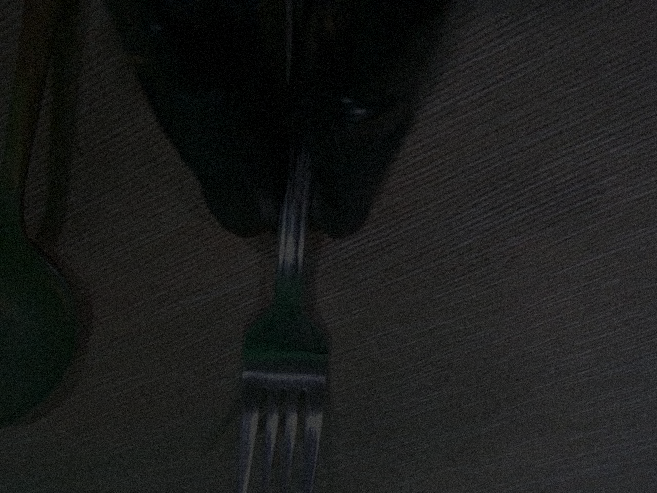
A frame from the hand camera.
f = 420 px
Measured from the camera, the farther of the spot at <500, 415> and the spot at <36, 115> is the spot at <500, 415>.
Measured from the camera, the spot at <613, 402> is 126mm away.
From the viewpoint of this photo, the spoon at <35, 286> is 104mm away.
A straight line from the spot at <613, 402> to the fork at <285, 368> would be 100mm long.
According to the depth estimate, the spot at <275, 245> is 106mm from the camera.
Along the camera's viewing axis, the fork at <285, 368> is 118mm out.
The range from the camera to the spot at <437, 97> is 91mm.
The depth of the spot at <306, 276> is 109mm.
